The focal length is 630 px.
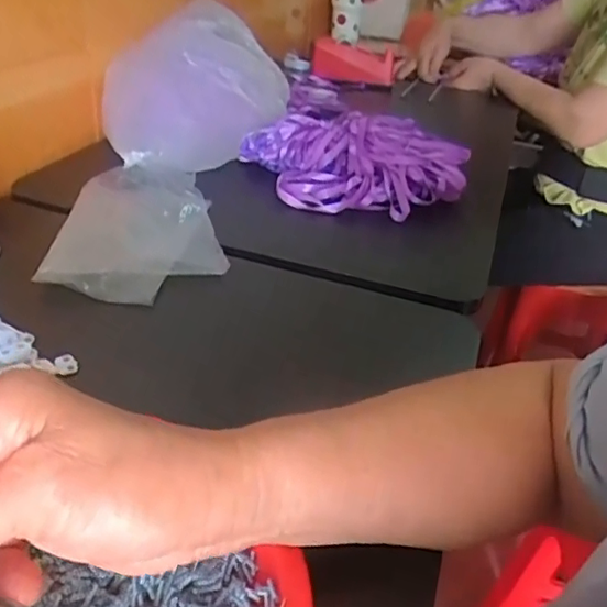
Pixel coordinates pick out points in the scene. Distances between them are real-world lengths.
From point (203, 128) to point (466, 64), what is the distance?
776 mm

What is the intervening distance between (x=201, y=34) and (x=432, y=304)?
45.1 cm

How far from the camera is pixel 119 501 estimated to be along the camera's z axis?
211mm

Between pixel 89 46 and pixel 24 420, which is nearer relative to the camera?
pixel 24 420

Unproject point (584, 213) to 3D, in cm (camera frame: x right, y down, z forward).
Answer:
(52.9, -16.8, 116.9)

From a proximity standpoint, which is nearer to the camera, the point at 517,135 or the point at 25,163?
the point at 25,163

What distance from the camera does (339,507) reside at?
0.899 feet

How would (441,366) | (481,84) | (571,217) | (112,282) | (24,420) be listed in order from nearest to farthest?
1. (24,420)
2. (112,282)
3. (441,366)
4. (571,217)
5. (481,84)

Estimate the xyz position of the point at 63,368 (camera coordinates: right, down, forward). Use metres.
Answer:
(-0.163, 0.044, 0.437)

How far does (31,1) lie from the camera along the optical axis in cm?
69.1

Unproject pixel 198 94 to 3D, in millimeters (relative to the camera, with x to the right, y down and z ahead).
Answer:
(-119, -239, 720)

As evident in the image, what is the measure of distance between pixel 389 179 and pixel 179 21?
1.026 feet

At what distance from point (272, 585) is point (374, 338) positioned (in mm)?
325

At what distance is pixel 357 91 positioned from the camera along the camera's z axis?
3.866ft

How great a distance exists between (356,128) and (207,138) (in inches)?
7.07

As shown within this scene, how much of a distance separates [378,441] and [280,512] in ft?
0.188

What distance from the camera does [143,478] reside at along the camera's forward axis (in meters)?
0.216

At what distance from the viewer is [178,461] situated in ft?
0.743

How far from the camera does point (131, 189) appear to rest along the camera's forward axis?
2.080 ft

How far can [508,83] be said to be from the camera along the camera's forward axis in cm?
115.8

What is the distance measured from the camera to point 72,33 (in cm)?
74.0

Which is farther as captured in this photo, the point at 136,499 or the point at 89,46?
the point at 89,46

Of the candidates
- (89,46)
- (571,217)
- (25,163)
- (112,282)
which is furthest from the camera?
(571,217)
